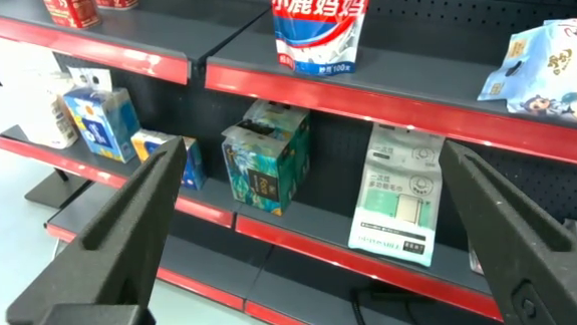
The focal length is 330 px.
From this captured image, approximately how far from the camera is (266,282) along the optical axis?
987 millimetres

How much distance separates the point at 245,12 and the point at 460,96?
445 mm

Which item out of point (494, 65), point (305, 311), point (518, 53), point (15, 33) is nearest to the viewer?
point (518, 53)

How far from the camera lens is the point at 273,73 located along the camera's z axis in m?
0.488

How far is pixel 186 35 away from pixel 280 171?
0.308 metres

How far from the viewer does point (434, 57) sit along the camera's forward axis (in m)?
0.525

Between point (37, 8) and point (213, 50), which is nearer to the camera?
point (213, 50)

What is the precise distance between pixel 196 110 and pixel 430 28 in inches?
24.51

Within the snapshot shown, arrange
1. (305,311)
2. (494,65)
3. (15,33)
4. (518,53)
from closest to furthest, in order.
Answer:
1. (518,53)
2. (494,65)
3. (15,33)
4. (305,311)

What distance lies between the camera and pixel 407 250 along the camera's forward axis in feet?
2.202

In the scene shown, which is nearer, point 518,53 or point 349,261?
point 518,53

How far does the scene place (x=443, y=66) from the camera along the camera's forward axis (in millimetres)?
504

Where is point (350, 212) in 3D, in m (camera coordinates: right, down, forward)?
(0.144, 0.118, 0.771)

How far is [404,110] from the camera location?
44.5 centimetres

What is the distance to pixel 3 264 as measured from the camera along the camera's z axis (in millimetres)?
1112

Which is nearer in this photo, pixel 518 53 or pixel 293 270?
pixel 518 53

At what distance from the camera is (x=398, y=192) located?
706 mm

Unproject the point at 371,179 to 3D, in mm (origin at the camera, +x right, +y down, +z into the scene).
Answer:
(181, 37, 719)

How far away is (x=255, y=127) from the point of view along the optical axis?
2.294 feet

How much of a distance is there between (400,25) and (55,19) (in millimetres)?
627

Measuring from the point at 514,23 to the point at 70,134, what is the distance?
105.2 cm

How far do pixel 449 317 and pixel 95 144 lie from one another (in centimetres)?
107.3

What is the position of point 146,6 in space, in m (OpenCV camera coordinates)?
(-0.295, -0.322, 0.680)
